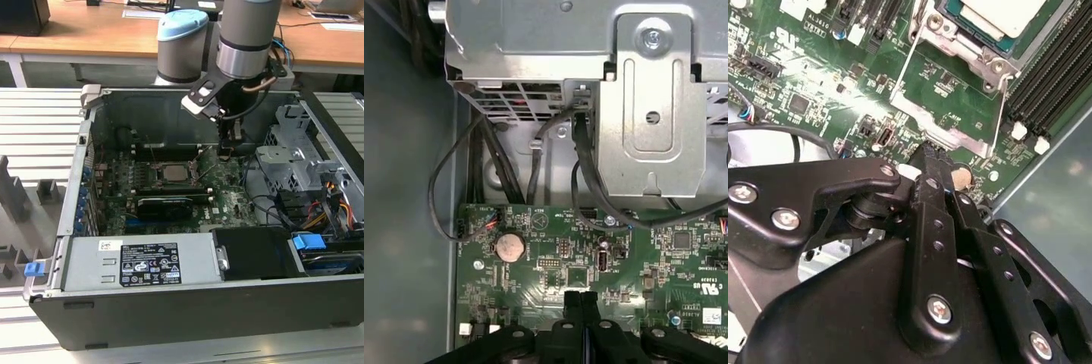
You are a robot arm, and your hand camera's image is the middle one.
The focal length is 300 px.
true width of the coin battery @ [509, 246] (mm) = 21
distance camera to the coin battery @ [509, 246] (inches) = 8.4
